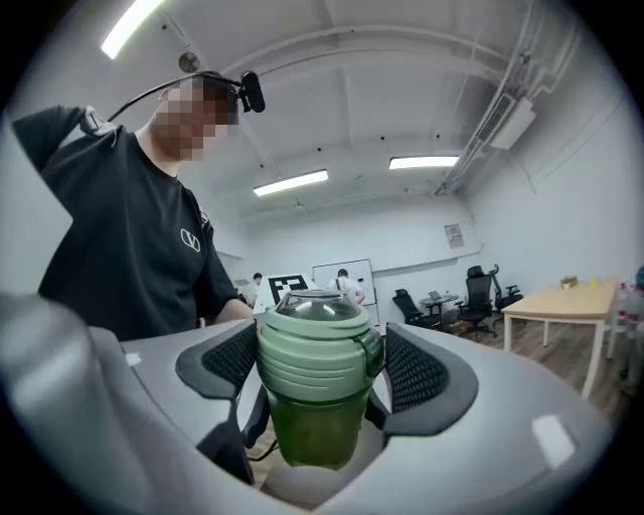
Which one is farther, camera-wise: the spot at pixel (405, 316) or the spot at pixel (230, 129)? The spot at pixel (405, 316)
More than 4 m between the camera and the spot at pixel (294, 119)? No
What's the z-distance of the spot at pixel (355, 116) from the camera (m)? 1.76 m
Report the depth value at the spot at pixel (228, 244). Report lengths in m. 3.19 m
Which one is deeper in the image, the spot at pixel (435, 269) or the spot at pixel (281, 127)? The spot at pixel (435, 269)
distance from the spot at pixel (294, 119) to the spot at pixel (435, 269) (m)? 3.90 m
